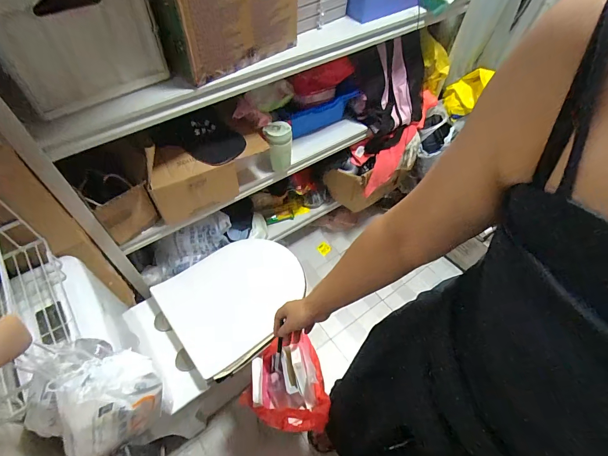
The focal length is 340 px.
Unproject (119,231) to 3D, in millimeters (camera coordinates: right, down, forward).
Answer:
(-499, 9, 910)

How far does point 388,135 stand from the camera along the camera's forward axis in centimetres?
133.1

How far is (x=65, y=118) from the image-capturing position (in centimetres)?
67.5

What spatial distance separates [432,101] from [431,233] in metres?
1.214

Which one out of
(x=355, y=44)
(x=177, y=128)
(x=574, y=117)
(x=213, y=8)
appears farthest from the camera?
(x=355, y=44)

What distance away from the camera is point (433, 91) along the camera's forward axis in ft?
4.479

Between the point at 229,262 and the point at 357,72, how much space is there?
2.472ft

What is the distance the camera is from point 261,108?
1.021 metres

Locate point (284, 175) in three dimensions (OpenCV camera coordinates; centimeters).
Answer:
(-6.8, -18.1, 115.2)

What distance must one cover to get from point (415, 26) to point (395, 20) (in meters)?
0.082

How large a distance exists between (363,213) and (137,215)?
102.4cm

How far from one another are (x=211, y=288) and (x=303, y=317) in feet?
1.892

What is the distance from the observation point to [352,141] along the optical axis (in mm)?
1285

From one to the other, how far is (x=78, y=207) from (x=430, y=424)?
85.0cm

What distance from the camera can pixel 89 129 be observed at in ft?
2.305

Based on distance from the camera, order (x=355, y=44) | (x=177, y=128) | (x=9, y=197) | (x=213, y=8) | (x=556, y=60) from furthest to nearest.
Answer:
1. (x=355, y=44)
2. (x=177, y=128)
3. (x=213, y=8)
4. (x=9, y=197)
5. (x=556, y=60)

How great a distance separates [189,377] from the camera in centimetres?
91.8

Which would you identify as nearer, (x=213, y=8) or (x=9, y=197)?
(x=9, y=197)

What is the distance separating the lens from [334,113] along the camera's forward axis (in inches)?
46.92

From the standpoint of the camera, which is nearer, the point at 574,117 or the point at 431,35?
the point at 574,117

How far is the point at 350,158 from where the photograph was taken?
134.6 centimetres

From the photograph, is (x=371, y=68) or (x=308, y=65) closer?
(x=308, y=65)

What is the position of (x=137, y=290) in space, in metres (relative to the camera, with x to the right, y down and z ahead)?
(-0.547, 0.207, 1.105)
